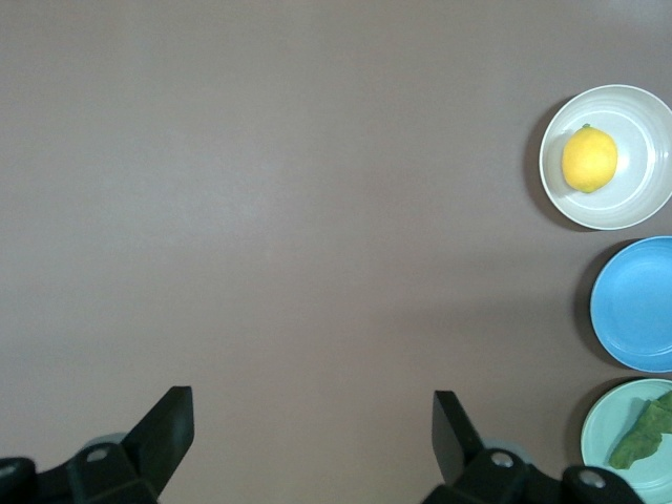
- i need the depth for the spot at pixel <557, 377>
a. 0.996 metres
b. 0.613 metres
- b
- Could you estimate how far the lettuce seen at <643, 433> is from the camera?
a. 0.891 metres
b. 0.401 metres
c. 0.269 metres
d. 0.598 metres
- d
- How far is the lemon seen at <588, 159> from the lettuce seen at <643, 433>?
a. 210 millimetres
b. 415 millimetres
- b
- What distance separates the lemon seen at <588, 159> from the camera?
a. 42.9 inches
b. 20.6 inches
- b
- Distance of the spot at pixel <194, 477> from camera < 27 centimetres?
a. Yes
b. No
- b
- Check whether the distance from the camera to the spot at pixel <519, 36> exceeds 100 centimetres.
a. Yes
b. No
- b
